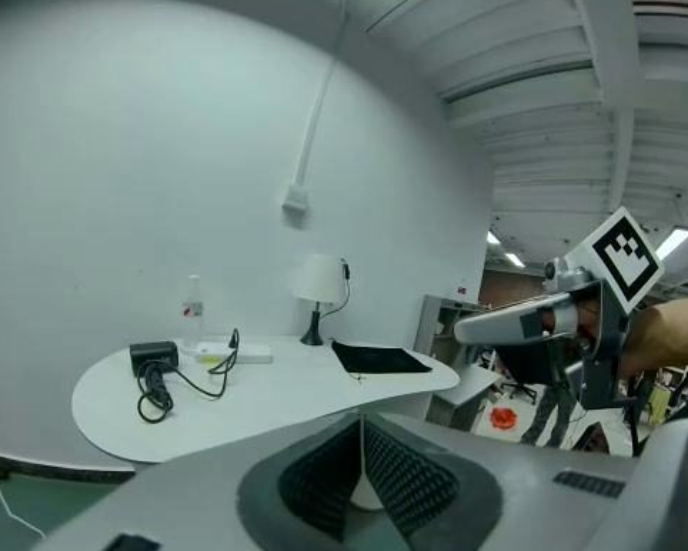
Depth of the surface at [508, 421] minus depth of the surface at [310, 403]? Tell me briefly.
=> The surface at [508, 421] is 121.4 cm farther back.
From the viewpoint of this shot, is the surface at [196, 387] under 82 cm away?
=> Yes
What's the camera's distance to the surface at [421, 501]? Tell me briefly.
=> Estimated at 4.9 cm.
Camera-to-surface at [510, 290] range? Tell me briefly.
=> Roughly 445.1 cm from the viewpoint.
